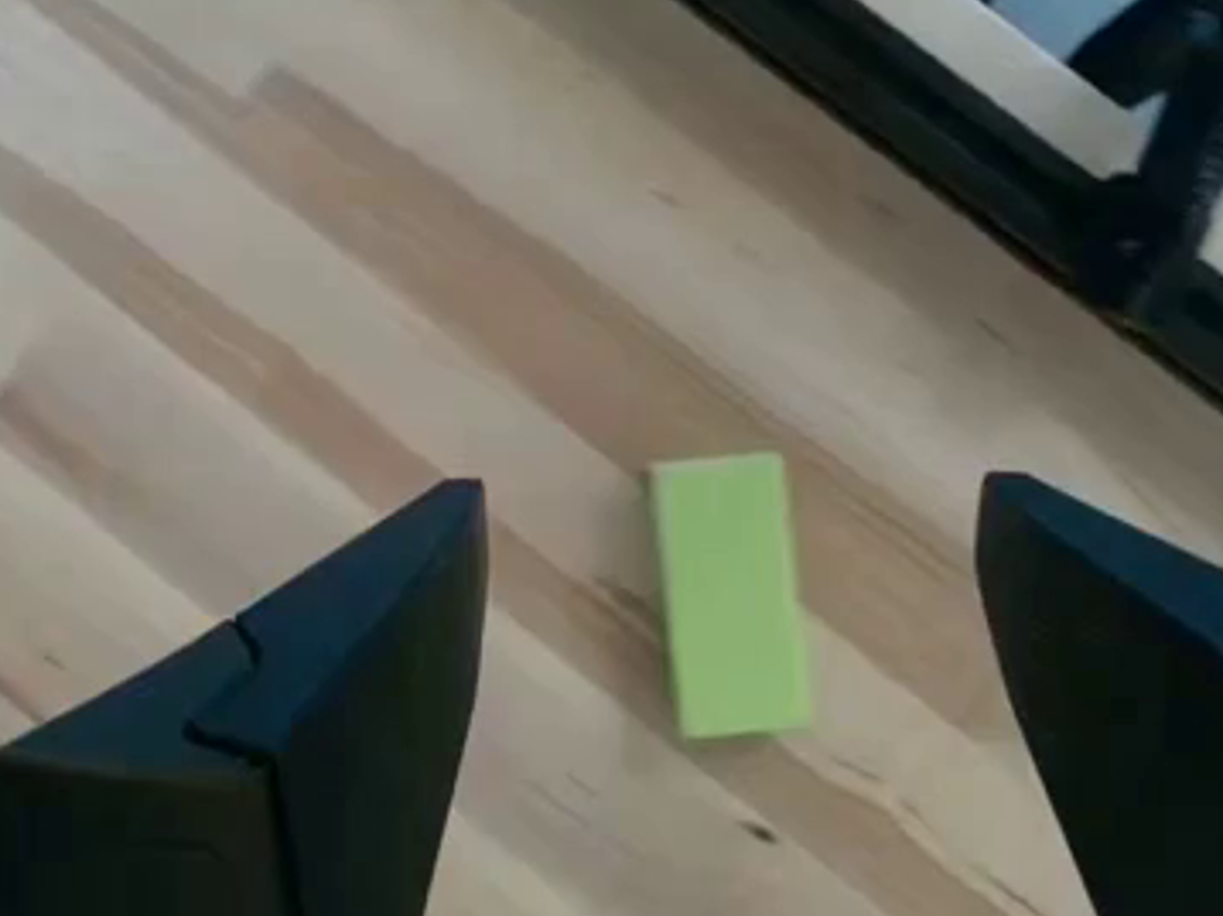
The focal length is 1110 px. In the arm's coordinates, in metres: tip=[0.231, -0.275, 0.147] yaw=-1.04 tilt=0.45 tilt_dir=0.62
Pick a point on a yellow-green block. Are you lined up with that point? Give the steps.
Yellow-green block: at (722, 599)
Spot straight below the gripper: (711, 468)
Error right in the image ≈ 0.002 m
Error up in the image ≈ -0.030 m
Image right, in the arm's axes = (cos(yaw), sin(yaw)) = (cos(-1.04), sin(-1.04)) = (0.506, -0.862)
Image up, in the arm's axes = (-sin(yaw), cos(yaw)) = (0.862, 0.506)
Move = error right · image right + error up · image up = 0.002 · (0.506, -0.862) + (-0.030) · (0.862, 0.506) = (-0.025, -0.017) m
Goal = tip + move = (0.231, -0.275) + (-0.025, -0.017) = (0.206, -0.292) m
Distance to move = √((-0.025)² + (-0.017)²) = 0.030 m
Lined up (within 0.02 m)? 0.030 ≥ 0.02, so no
